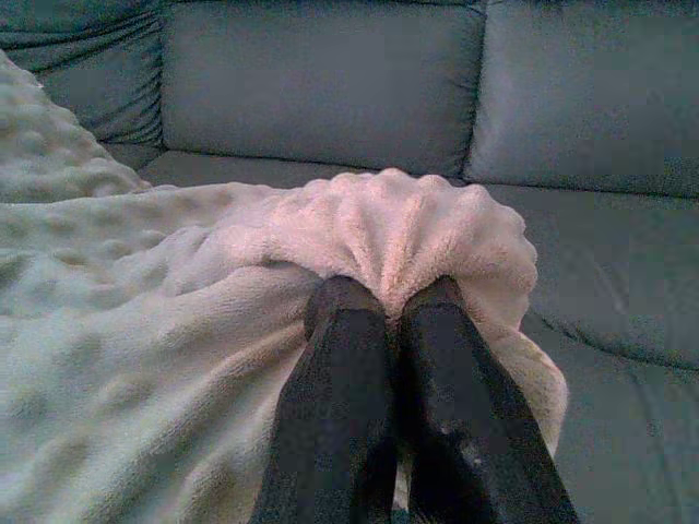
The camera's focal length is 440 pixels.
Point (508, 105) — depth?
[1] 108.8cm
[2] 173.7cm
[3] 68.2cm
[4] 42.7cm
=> [3]
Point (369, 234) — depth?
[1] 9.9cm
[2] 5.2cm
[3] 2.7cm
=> [1]
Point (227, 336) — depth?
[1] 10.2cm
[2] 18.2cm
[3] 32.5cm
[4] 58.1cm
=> [1]
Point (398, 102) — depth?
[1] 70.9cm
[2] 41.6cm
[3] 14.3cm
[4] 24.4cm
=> [1]
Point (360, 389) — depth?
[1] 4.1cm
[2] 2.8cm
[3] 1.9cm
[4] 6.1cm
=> [4]
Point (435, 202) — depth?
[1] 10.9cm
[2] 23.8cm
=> [1]
